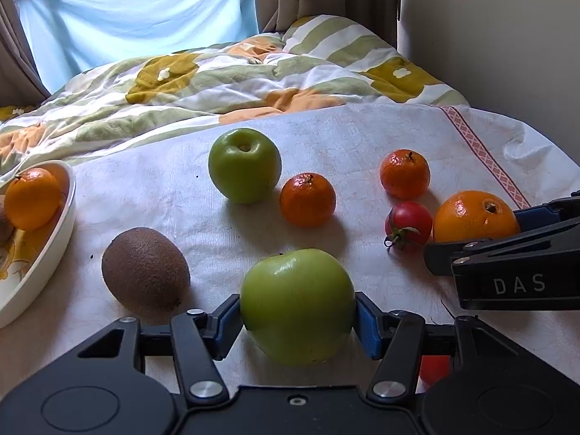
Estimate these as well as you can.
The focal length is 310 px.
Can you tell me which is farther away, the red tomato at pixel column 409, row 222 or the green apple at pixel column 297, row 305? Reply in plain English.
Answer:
Looking at the red tomato at pixel column 409, row 222 and the green apple at pixel column 297, row 305, the one further back is the red tomato.
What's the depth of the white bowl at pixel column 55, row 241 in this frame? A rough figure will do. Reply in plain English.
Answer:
The distance from the camera to the white bowl at pixel column 55, row 241 is 7 in.
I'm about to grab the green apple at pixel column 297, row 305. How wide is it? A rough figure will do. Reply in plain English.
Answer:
The green apple at pixel column 297, row 305 is approximately 2 in in width.
